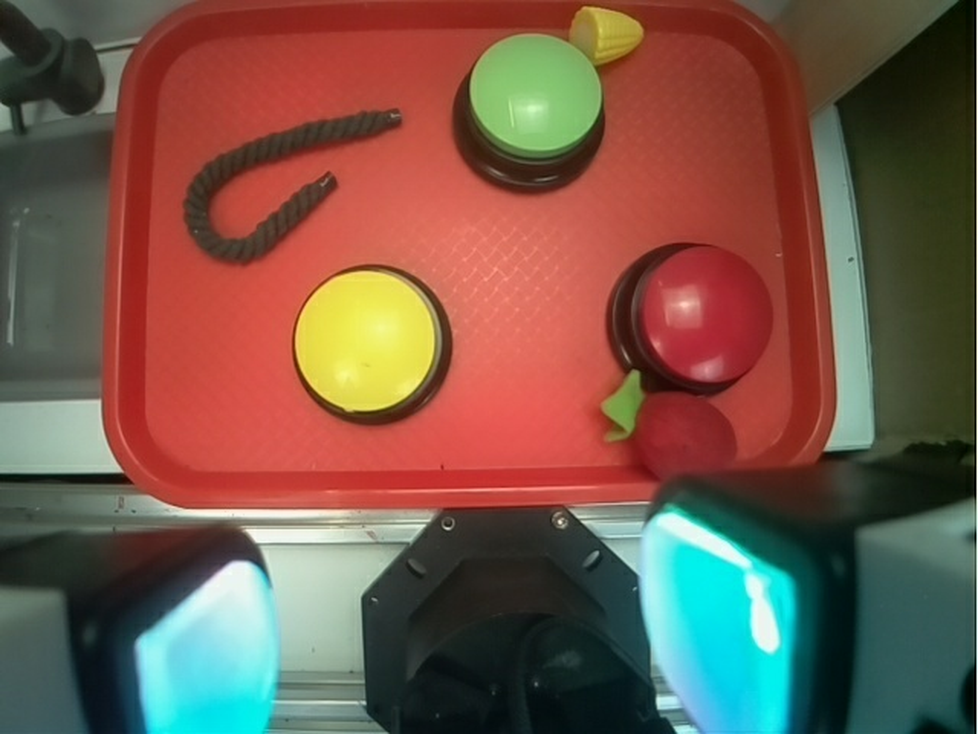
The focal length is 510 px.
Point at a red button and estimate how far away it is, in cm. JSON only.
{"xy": [705, 312], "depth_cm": 24.7}
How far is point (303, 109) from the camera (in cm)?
29.4
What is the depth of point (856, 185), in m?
0.297
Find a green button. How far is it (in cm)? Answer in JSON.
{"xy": [534, 103], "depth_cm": 25.9}
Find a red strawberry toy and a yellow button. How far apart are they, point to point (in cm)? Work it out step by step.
Red strawberry toy: pixel (685, 433), depth ≈ 24.8 cm
Yellow button: pixel (370, 338), depth ≈ 24.9 cm
Gap in the image plane ≈ 16.3 cm
Depth gap = 24.9 − 24.8 = 0.1 cm
Straight-line distance = √(gap in the image plane² + depth gap²) = √(16.3² + 0.1²) = 16.3 cm
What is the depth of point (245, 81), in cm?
29.4
